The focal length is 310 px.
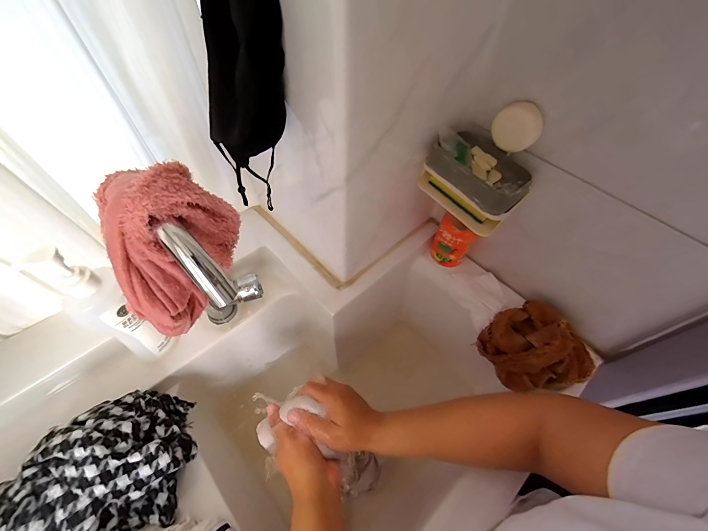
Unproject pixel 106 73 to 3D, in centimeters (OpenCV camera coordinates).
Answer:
(-31.3, -24.2, 38.7)

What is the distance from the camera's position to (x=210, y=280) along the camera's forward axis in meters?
0.253

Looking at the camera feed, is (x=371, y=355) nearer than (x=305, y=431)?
No

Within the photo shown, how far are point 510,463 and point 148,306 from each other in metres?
0.413

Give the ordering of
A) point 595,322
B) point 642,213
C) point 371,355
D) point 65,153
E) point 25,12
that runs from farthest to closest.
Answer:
point 371,355, point 595,322, point 65,153, point 642,213, point 25,12

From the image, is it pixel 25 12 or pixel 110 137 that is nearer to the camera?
pixel 25 12

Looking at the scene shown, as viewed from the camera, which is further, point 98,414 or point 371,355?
point 371,355

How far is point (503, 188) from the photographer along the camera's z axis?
395mm

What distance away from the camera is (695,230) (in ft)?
1.023

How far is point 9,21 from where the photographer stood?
0.266m

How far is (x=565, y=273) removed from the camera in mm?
453

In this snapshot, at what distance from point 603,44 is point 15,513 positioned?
0.723 m

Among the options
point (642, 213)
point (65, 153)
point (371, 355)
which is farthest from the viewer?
point (371, 355)

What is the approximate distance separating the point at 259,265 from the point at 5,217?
1.032ft

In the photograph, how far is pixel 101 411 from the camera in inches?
14.73

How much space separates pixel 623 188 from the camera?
338 millimetres

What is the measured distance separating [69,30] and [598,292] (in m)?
0.677

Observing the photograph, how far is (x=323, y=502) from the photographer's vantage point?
0.335 meters

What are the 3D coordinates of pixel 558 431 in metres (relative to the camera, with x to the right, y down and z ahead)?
(0.208, 0.169, 0.311)

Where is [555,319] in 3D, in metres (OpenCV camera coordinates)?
(0.298, 0.079, 0.453)

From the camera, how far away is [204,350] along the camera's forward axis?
1.565 feet

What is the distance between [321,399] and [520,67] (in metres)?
0.517

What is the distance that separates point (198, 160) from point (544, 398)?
1.881ft
